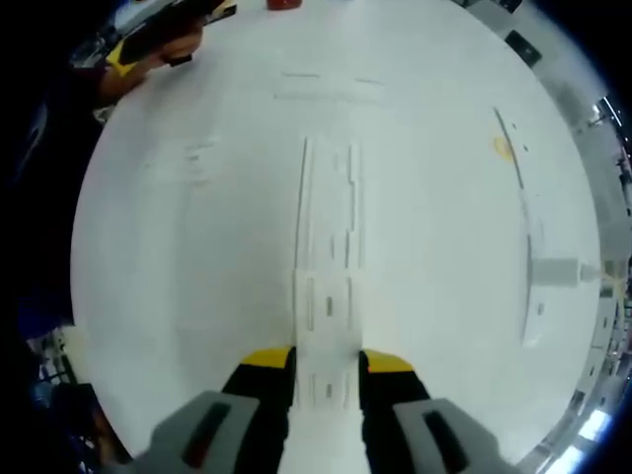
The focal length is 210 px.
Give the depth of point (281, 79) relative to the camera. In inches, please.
roughly 5.4 inches
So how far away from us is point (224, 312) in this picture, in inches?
roughly 4.8 inches
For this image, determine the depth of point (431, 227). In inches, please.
roughly 5.2 inches
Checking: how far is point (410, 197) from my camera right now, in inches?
roughly 5.2 inches
